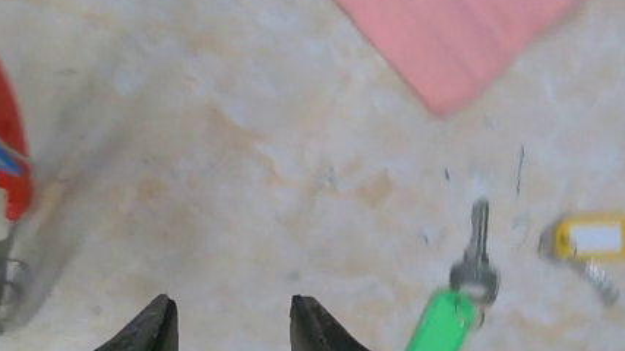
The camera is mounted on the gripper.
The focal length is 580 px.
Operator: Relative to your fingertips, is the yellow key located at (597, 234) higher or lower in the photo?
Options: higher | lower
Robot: higher
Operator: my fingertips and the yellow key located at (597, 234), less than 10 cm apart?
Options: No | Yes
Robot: No
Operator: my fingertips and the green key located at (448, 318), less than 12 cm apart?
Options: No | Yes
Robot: No
